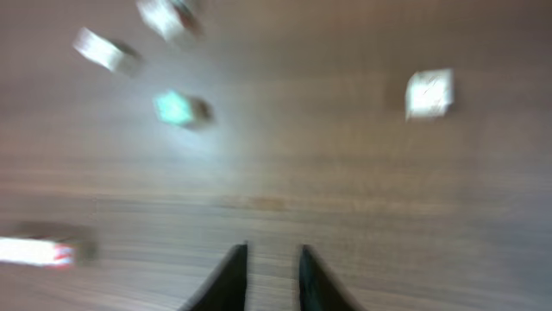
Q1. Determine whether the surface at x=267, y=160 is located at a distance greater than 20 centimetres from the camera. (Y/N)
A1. Y

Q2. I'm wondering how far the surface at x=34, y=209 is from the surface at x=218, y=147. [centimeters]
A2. 32.7

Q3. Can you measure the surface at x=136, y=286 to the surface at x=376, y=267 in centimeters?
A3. 31.2

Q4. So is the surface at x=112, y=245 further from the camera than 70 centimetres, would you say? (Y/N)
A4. N

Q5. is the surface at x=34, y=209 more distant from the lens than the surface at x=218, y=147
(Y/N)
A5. Y

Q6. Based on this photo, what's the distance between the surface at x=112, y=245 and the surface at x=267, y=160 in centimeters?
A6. 25.6

